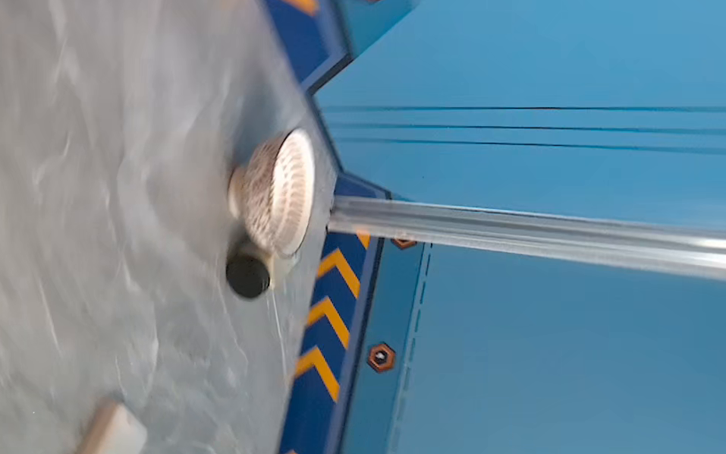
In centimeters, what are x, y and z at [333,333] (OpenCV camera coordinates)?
(-5.3, 16.6, 85.0)

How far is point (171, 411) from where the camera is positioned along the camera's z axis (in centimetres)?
41.2

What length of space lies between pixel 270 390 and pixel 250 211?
25.7 cm

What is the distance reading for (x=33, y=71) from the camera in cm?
24.9

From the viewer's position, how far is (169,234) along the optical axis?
38.6 cm

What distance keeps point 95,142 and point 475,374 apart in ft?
2.197

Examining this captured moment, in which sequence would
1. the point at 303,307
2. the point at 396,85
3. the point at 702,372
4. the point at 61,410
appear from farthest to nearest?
1. the point at 702,372
2. the point at 303,307
3. the point at 396,85
4. the point at 61,410

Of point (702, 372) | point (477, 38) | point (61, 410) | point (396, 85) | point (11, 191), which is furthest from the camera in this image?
point (702, 372)

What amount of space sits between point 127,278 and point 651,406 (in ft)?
2.340

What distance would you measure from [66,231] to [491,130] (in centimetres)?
52.1

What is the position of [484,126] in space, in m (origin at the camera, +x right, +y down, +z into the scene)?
(0.131, -0.106, 0.672)

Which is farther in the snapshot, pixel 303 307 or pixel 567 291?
pixel 567 291

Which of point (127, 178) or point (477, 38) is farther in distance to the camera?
point (477, 38)

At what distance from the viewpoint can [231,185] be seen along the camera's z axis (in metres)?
0.477

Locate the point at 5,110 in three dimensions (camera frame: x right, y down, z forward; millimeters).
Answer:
(-183, -58, 234)

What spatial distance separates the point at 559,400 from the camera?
2.596 feet

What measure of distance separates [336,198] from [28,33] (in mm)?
682

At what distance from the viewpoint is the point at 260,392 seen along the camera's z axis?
603 millimetres

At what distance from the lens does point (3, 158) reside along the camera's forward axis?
23.4cm

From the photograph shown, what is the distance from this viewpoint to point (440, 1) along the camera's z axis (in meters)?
0.507

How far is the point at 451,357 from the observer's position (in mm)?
834

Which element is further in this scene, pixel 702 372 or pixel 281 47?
pixel 702 372

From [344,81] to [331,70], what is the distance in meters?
0.024
